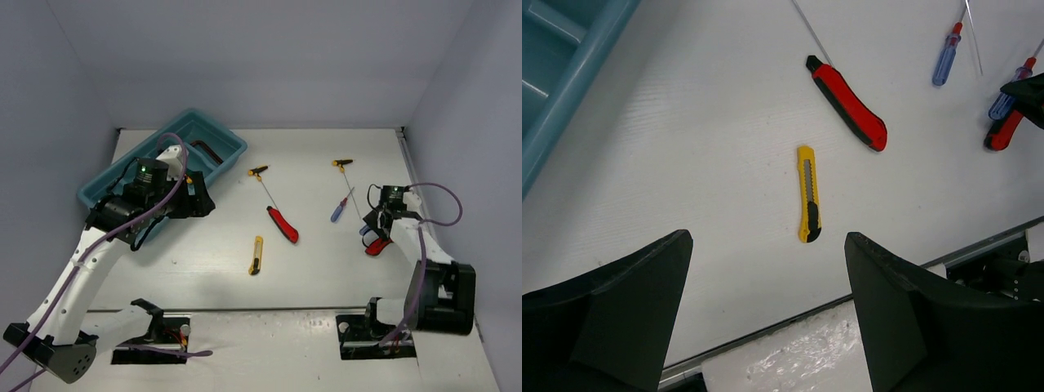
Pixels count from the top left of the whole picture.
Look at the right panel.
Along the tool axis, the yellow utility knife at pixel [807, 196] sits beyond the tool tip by 0.192 meters.
